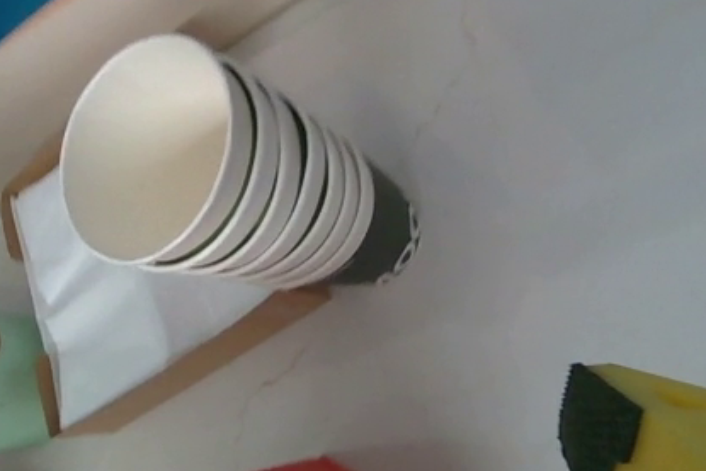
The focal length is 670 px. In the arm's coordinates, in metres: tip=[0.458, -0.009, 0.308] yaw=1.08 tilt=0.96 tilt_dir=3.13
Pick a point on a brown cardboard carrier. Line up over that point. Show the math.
Brown cardboard carrier: pixel (288, 305)
Going straight down, the gripper lands at: (601, 392)
Error right in the picture ≈ -0.161 m
Error up in the picture ≈ 0.048 m
Picture right, in the arm's axes = (cos(yaw), sin(yaw)) = (cos(1.08), sin(1.08)) = (0.471, 0.882)
Picture up, in the arm's axes = (-sin(yaw), cos(yaw)) = (-0.882, 0.471)
Move = error right · picture right + error up · picture up = -0.161 · (0.471, 0.882) + 0.048 · (-0.882, 0.471) = (-0.118, -0.119) m
New position = tip + move = (0.458, -0.009) + (-0.118, -0.119) = (0.340, -0.128) m
Distance to move = √((-0.118)² + (-0.119)²) = 0.168 m
Already lined up (within 0.02 m)? 0.168 ≥ 0.02, so no
